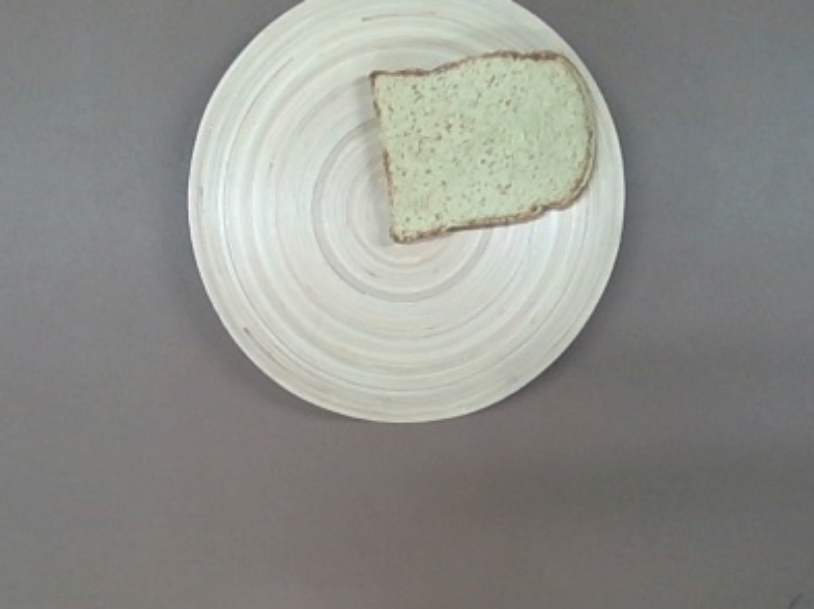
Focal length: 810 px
<question>Give me the width of the bread seen at 485,133, please.
(A) 25 cm
(B) 14 cm</question>
<answer>B</answer>
<question>distance from camera to the bread seen at 485,133?
(A) 55 cm
(B) 36 cm
(C) 82 cm</question>
<answer>A</answer>
<question>Along the viewing direction, how far away is the plate seen at 380,330?
(A) 276 cm
(B) 60 cm
(C) 128 cm
(D) 28 cm</question>
<answer>B</answer>
